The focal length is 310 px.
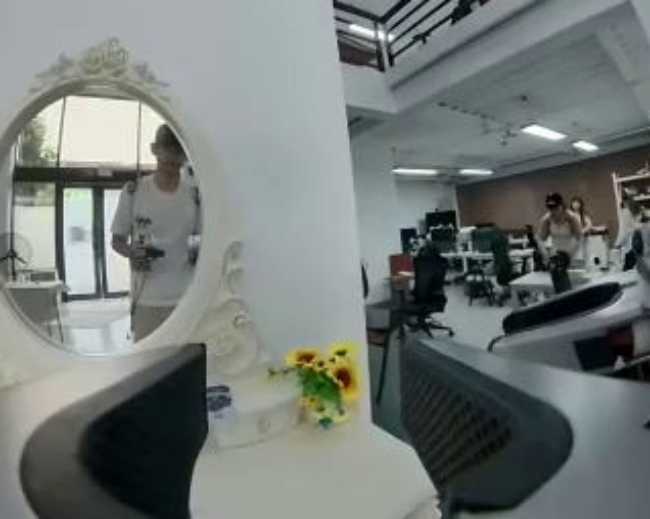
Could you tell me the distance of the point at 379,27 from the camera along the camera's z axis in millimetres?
2850

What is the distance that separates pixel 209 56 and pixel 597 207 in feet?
20.195

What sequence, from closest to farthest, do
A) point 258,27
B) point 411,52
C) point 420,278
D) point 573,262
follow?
point 258,27, point 573,262, point 411,52, point 420,278

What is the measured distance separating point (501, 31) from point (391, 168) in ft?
9.225

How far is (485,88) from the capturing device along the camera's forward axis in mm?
2785

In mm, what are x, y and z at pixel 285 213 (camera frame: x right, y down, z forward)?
(-102, -116, 774)

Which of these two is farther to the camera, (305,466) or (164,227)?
(164,227)

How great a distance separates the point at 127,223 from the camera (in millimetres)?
578

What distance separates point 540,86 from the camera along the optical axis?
105.35 inches

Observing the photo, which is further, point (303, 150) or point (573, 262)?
point (573, 262)

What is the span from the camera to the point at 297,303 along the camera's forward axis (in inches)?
31.49

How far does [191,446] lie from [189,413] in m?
0.014

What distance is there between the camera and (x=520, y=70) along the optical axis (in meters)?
2.316

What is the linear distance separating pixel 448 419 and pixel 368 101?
123.66 inches

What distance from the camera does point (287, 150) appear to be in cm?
77.1

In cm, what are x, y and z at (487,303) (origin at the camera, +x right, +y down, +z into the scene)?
(255.7, 76.5, 468.3)

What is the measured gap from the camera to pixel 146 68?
0.517 metres

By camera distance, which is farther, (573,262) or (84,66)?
(573,262)

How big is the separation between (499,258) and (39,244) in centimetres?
527.0

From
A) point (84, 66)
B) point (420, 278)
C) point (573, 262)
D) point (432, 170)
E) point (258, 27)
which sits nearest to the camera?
point (84, 66)

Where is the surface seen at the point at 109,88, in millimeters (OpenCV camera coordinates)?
(-462, -343, 500)

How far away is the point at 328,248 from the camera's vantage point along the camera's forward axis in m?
0.856

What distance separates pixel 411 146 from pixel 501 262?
2.329 meters
